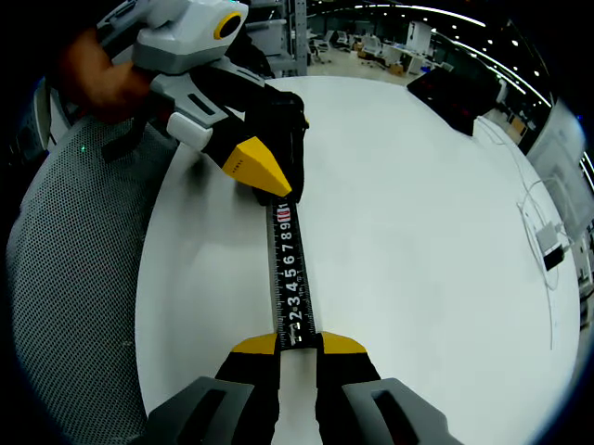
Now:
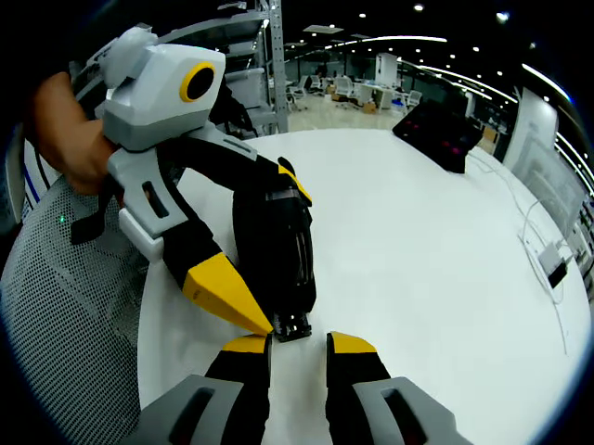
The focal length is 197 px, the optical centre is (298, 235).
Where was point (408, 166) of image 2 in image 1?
[415, 116]
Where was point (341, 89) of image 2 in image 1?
[368, 47]
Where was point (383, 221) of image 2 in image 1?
[378, 150]
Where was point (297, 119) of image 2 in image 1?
[319, 70]
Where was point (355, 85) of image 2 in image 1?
[383, 46]
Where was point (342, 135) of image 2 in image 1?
[356, 83]
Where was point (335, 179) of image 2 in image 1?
[340, 114]
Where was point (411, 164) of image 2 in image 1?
[418, 116]
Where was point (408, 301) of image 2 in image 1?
[390, 214]
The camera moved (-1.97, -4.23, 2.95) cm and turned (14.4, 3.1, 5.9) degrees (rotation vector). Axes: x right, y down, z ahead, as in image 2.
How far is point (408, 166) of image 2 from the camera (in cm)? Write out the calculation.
In image 1: (415, 116)
Lens distortion: too large to triangulate
Estimated depth: about 31.3 cm
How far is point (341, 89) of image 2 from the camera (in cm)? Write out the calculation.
In image 1: (368, 47)
Lens distortion: too large to triangulate
Estimated depth: about 362.1 cm
